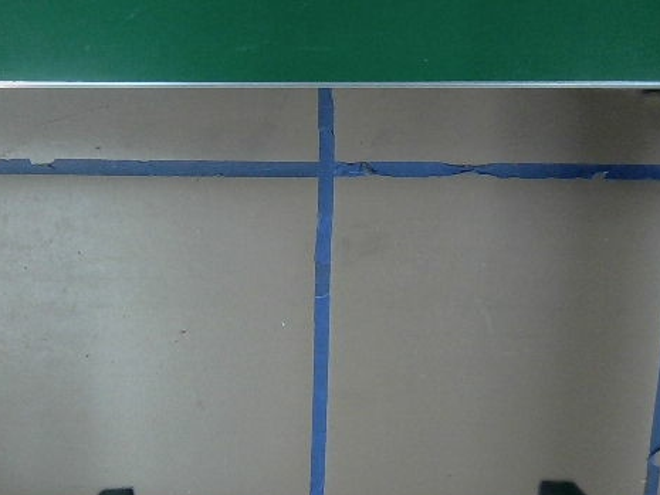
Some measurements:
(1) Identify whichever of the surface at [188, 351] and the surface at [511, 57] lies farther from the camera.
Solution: Of the surface at [188, 351] and the surface at [511, 57], the camera is farther from the surface at [188, 351].
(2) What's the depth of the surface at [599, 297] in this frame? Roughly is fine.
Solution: Along the camera's viewing axis, the surface at [599, 297] is 45 centimeters out.
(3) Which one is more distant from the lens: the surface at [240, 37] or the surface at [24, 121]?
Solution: Checking the surface at [240, 37] against the surface at [24, 121], the farther from the camera turns out to be the surface at [24, 121].
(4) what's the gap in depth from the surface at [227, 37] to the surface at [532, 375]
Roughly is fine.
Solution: The surface at [532, 375] is more remote from the camera than the surface at [227, 37] by 12 centimeters.
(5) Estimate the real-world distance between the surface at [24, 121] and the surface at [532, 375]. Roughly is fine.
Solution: The surface at [532, 375] lies at a distance from the surface at [24, 121] of about 38 centimeters.
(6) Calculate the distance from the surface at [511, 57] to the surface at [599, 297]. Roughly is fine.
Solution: The surface at [599, 297] lies at a distance from the surface at [511, 57] of about 19 centimeters.
